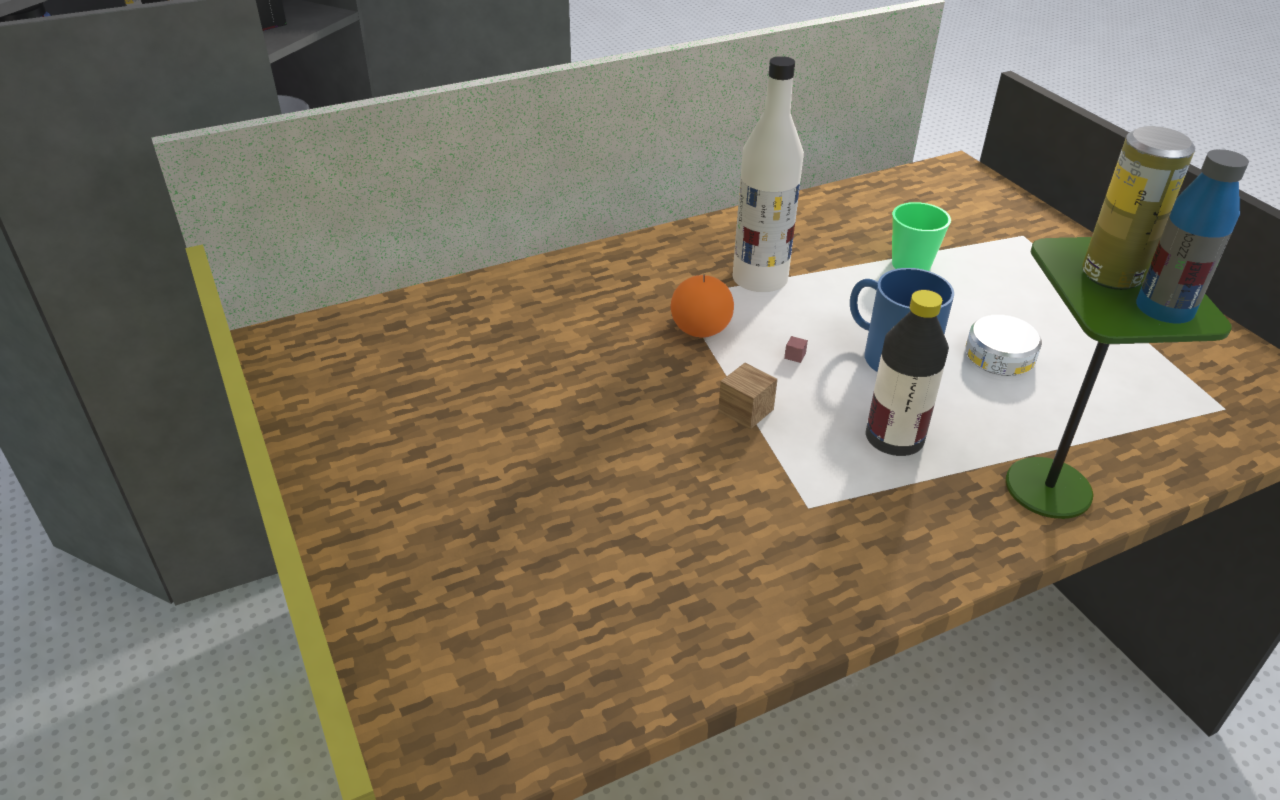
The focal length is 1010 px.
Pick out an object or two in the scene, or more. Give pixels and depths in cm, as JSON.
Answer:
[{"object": "can", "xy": [1003, 345], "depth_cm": 121.5}, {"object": "bottle", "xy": [1194, 240], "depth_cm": 81.4}]

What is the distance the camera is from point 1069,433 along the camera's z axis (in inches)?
40.19

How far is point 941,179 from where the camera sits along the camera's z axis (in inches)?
63.29

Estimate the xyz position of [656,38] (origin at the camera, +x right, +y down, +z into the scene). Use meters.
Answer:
(0.064, -1.402, 3.931)

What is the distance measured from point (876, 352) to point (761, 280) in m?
0.206

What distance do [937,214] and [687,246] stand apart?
0.346m

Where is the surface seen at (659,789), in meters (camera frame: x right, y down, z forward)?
(0.030, 0.598, 1.557)

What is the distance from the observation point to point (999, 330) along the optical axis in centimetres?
123.8

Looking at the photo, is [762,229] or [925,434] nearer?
[925,434]

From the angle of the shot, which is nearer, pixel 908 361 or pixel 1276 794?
pixel 908 361

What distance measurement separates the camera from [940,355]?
103.6 cm

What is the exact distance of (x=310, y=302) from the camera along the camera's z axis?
4.748 feet

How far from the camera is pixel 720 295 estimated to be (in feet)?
4.057

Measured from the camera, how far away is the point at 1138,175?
83.3cm

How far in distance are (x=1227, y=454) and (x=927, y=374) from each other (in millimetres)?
375

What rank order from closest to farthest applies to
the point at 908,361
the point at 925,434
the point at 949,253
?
the point at 908,361, the point at 925,434, the point at 949,253

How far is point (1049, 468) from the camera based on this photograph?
1.092 meters

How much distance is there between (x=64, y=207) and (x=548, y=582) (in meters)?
0.869
